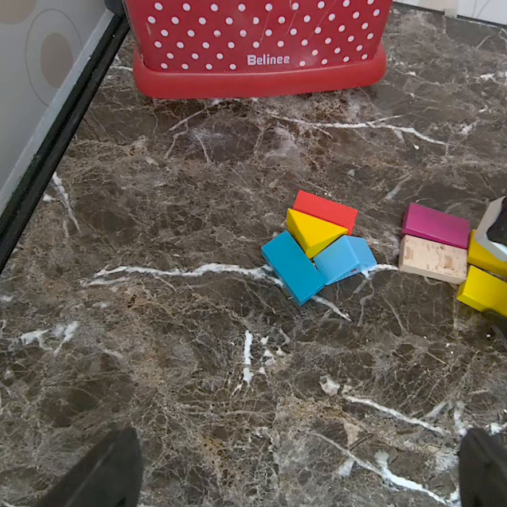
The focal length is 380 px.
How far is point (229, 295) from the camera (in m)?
0.342
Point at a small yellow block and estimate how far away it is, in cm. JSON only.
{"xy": [484, 291], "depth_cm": 34.5}
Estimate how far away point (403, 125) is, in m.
0.438
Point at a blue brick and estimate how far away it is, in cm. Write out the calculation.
Position in the image: (347, 258)
Opposite edges: (319, 271), (367, 247)
Size in the image = √((367 − 319)² + (271 − 247)²) = 54 px
True size ≈ 4.9 cm
Depth = focal length × true size / size in the image = 380 × 4.9 / 54 = 34.5 cm
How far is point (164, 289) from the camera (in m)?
0.340
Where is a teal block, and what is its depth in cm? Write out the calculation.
Position in the image: (282, 251)
Opposite edges: (272, 240), (314, 295)
Size in the image = √((314 − 272)² + (295 − 240)²) = 69 px
True size ≈ 6.0 cm
Depth = focal length × true size / size in the image = 380 × 6.0 / 69 = 33.0 cm
